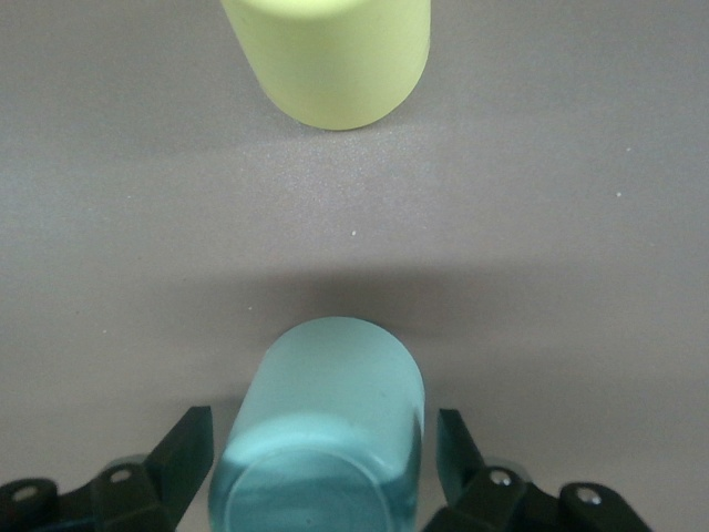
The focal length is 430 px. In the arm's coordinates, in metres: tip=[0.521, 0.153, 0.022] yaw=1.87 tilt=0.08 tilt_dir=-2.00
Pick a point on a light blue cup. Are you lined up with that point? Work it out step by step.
Light blue cup: at (321, 457)
Where the gripper would land: (329, 423)
Gap right in the image ≈ 0.005 m
Gap up in the image ≈ 0.016 m, ignoring height (the point only appears below the landing spot because of the viewpoint)
Image right, in the arm's axes = (cos(yaw), sin(yaw)) = (cos(1.87), sin(1.87)) = (-0.295, 0.956)
Image up, in the arm's axes = (-sin(yaw), cos(yaw)) = (-0.956, -0.295)
Move = gap right × image right + gap up × image up = 0.005 × (-0.295, 0.956) + 0.016 × (-0.956, -0.295) = (-0.017, 0.000) m
Goal = tip + move = (0.521, 0.153) + (-0.017, 0.000) = (0.504, 0.153) m
Length of the move = √((-0.017)² + 0.000²) = 0.017 m
Lined up (within 0.02 m)? 0.017 < 0.02, so yes
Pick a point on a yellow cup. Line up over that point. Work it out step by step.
Yellow cup: at (336, 61)
Where the gripper would land: (329, 423)
Gap right in the image ≈ 0.008 m
Gap up in the image ≈ 0.122 m
Image right, in the arm's axes = (cos(yaw), sin(yaw)) = (cos(1.87), sin(1.87)) = (-0.295, 0.956)
Image up, in the arm's axes = (-sin(yaw), cos(yaw)) = (-0.956, -0.295)
Move = gap right × image right + gap up × image up = 0.008 × (-0.295, 0.956) + 0.122 × (-0.956, -0.295) = (-0.119, -0.028) m
Goal = tip + move = (0.521, 0.153) + (-0.119, -0.028) = (0.402, 0.125) m
Length of the move = √((-0.119)² + (-0.028)²) = 0.122 m
Lined up before the move (within 0.02 m)? 0.122 ≥ 0.02, so no
